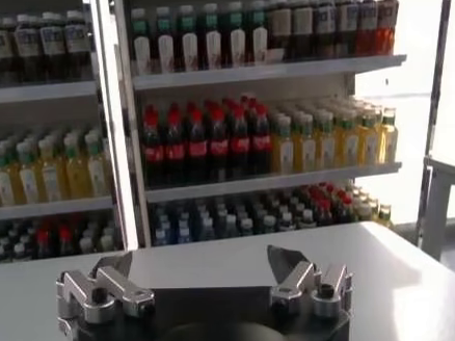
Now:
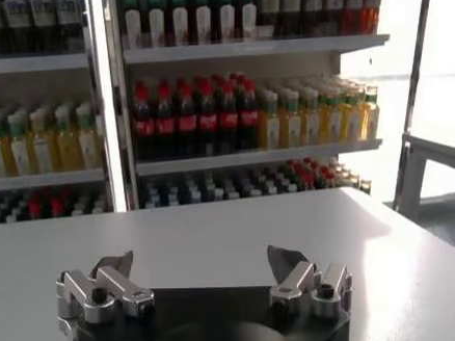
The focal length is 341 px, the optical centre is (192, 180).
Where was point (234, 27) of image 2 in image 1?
[245, 51]
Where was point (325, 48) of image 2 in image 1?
[339, 70]
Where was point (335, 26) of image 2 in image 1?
[348, 48]
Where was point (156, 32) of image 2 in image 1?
[165, 58]
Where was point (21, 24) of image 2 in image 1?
[31, 53]
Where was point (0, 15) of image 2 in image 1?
[10, 45]
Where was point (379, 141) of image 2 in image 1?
[399, 165]
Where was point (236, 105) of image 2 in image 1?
[247, 129]
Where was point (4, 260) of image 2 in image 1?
[1, 309]
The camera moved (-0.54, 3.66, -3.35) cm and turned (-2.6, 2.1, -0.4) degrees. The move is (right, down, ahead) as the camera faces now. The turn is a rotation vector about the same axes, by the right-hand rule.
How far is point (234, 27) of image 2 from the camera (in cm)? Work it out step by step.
Match in image 1: (245, 51)
Lens distortion: small
Corrected for the turn = (245, 51) rotated by (2.6, -2.1, 0.4) degrees = (234, 34)
Disparity in y = 34 - 27 = 7 px, too small to triangulate
Estimated depth: about 110.1 cm
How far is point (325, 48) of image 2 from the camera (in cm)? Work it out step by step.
Match in image 1: (339, 70)
Lens distortion: small
Corrected for the turn = (339, 70) rotated by (2.6, -2.1, 0.4) degrees = (327, 55)
Disparity in y = 55 - 48 = 7 px, too small to triangulate
Estimated depth: about 112.7 cm
